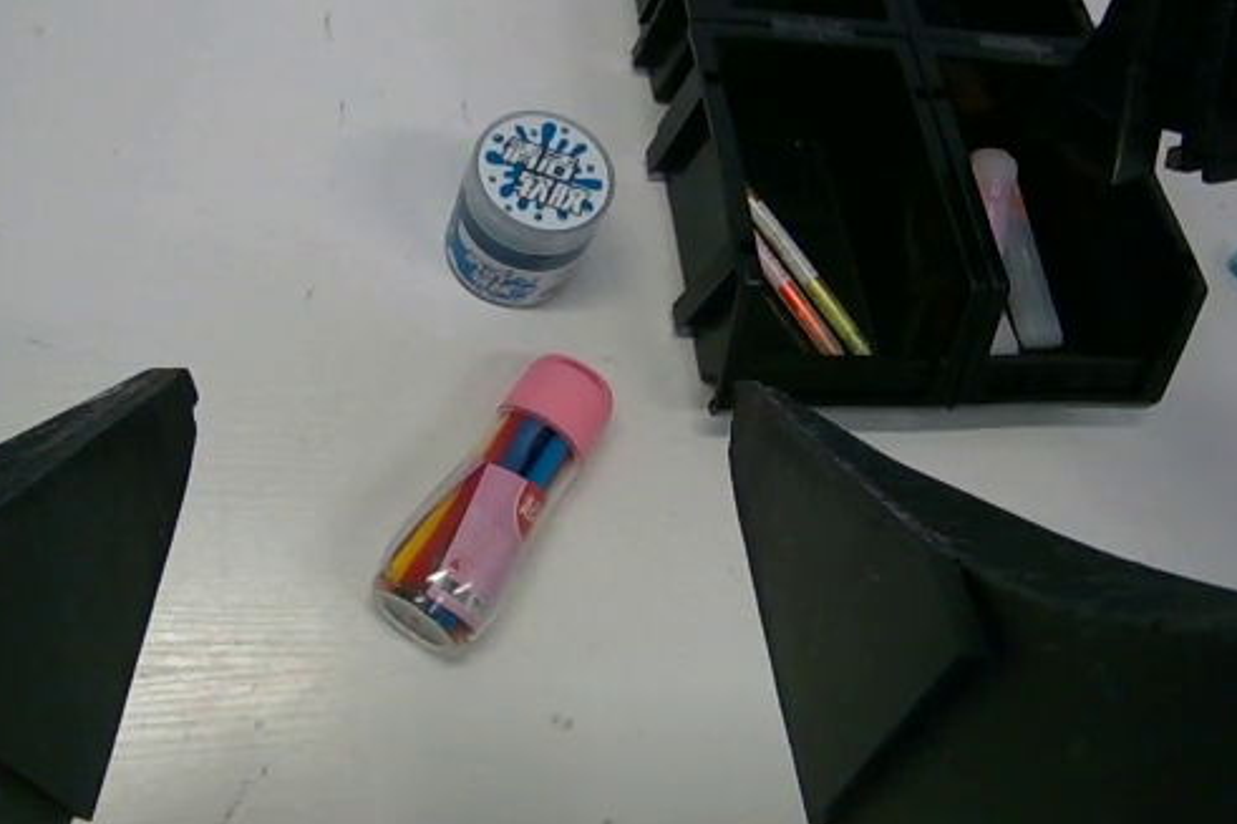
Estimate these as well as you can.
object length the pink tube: 12.9 centimeters
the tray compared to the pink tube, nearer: the pink tube
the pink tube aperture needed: 3.9 centimeters
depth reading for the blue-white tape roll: 41.5 centimeters
